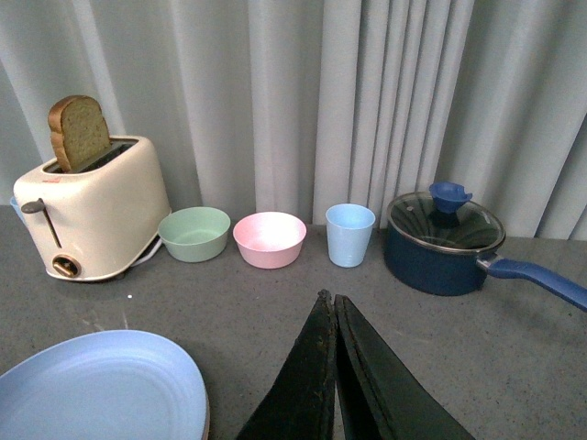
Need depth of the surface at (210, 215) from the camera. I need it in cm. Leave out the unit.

65.7

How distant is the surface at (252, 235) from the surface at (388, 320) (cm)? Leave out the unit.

26.5

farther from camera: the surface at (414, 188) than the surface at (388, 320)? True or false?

true

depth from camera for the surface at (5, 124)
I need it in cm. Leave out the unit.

66.6

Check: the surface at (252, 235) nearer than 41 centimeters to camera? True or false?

false

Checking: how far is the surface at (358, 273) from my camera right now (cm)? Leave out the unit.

56.9

